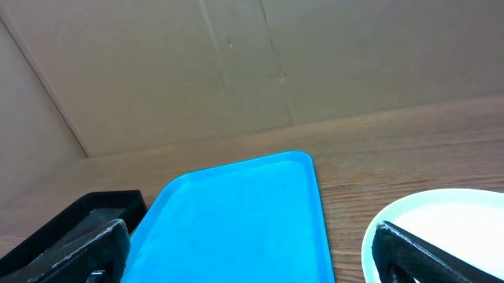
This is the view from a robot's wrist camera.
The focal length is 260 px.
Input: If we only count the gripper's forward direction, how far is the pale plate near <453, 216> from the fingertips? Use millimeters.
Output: 140 millimeters in the pointing direction.
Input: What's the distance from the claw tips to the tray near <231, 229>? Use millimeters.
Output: Something like 293 millimeters.
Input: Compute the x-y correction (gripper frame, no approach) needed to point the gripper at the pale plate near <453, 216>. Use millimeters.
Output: Shift 216 millimeters to the right and 114 millimeters down.
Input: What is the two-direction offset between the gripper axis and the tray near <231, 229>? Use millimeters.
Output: To center the tray near <231, 229> on the tool axis, the gripper moves 27 millimeters to the left and 200 millimeters down.
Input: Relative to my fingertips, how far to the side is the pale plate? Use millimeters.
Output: 216 millimeters to the right or so.
